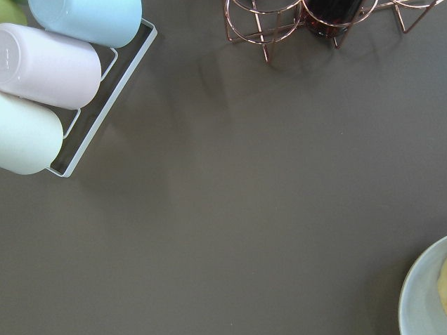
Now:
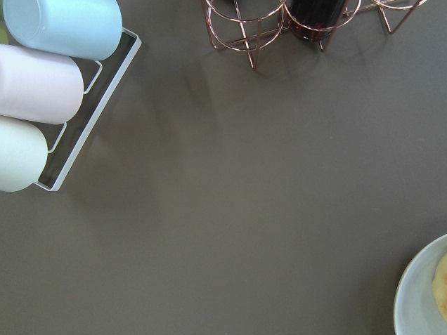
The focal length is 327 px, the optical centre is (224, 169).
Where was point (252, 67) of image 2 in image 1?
[266, 60]
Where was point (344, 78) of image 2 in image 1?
[358, 75]
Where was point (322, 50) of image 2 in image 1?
[337, 46]
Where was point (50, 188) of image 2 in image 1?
[61, 174]
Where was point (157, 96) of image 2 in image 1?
[170, 86]
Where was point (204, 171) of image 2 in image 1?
[215, 163]
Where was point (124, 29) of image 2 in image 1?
[141, 18]
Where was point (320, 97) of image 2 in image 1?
[333, 93]
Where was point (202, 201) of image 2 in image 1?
[212, 192]
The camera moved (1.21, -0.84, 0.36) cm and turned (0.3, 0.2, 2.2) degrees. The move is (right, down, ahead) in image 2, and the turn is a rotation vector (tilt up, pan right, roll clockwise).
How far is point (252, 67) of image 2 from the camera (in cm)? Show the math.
Match in image 1: (266, 60)
Lens distortion: small
With the camera's turn undone = (266, 60) rotated by (-0.3, -0.2, -2.2) degrees = (261, 60)
Shift in x = 261 - 252 = 9 px, too small to triangulate
Depth by eye ≈ 42.1 cm
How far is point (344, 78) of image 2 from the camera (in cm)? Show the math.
Match in image 1: (358, 75)
Lens distortion: small
With the camera's turn undone = (358, 75) rotated by (-0.3, -0.2, -2.2) degrees = (353, 72)
Shift in x = 353 - 344 = 9 px, too small to triangulate
Depth by eye ≈ 41.2 cm
